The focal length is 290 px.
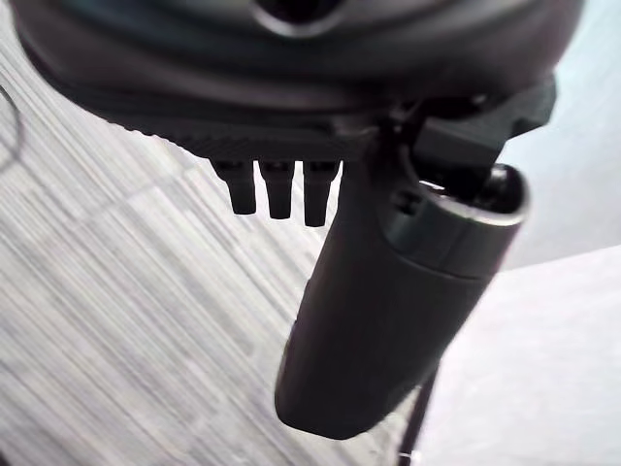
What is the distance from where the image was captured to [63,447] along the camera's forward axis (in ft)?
1.786

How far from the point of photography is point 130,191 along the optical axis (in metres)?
0.731

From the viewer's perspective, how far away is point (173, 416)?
2.222 feet

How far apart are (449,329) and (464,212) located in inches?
2.34

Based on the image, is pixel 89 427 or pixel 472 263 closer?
pixel 472 263

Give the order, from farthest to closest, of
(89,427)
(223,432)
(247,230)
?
(247,230) → (223,432) → (89,427)

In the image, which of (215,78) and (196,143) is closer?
(215,78)

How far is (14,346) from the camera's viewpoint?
1.715 feet

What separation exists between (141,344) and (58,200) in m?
0.355

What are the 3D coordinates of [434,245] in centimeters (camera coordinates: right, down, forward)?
(2.7, 0.0, 6.5)

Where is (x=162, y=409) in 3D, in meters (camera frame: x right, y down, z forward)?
(-0.335, 0.375, 0.666)

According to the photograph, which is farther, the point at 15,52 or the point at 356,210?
the point at 15,52

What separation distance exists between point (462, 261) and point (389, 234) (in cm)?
1.8

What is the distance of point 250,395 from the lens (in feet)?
2.675

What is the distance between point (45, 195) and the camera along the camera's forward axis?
23.77 inches

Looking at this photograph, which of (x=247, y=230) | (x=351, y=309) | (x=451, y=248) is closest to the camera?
(x=451, y=248)

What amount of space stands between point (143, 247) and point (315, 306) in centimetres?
71.9

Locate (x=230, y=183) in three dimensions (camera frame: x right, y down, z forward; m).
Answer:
(-0.042, -0.031, 0.154)

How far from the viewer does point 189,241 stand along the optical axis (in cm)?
80.8

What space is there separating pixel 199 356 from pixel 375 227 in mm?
798

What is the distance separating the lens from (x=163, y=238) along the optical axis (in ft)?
2.488

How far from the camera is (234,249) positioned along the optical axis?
0.901 metres

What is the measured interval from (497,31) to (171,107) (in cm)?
5.2
